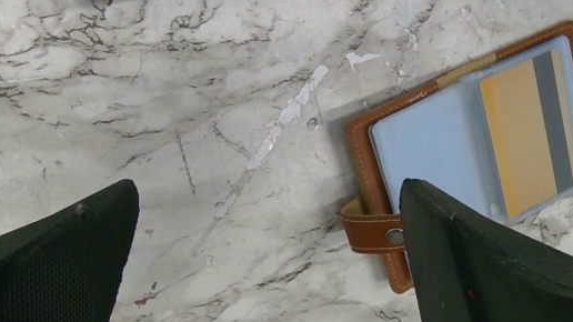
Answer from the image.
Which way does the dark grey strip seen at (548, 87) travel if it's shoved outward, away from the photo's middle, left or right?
Right.
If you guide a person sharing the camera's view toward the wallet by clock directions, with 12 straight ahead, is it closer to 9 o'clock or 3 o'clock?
3 o'clock.
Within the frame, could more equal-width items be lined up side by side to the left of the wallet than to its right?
Yes.
